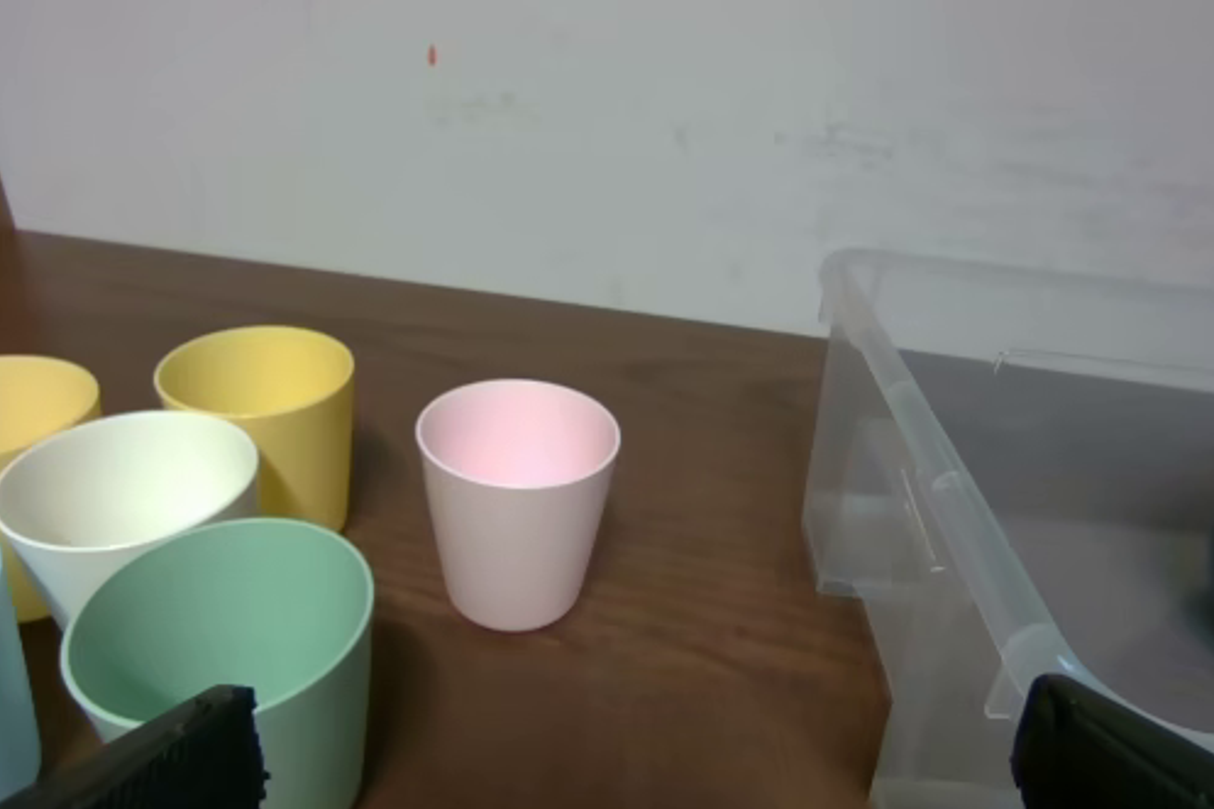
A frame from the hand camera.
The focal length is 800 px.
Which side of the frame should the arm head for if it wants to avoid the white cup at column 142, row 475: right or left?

right

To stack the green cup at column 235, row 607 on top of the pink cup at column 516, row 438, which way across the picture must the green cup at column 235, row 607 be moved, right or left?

right

